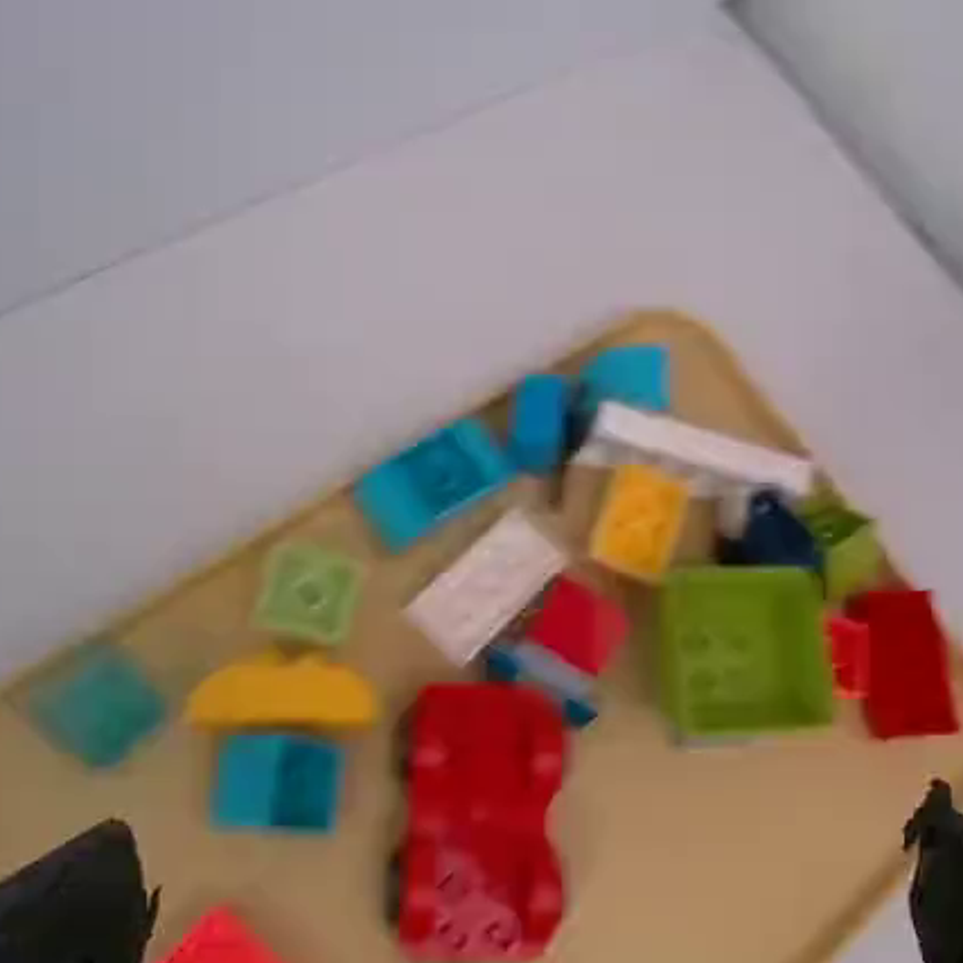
Along its own axes, the gripper should go toward the tray at (702, 867) by 0.070 meters right and 0.199 meters down.
The remaining forward travel before the fingers are even with the tray at (702, 867) is 0.190 meters.
